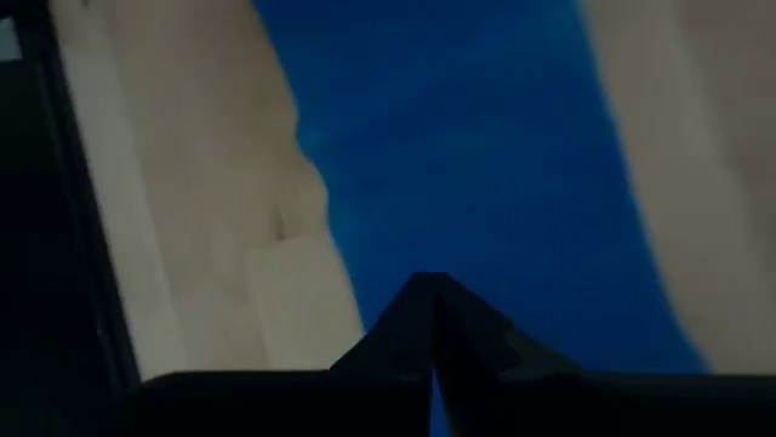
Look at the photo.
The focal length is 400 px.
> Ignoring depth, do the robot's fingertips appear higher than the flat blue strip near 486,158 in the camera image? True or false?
false
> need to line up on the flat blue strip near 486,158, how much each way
right by 0.8 inches; up by 1.1 inches
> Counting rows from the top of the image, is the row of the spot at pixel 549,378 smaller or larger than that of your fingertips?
larger
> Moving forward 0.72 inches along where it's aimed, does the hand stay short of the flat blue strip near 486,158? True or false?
true
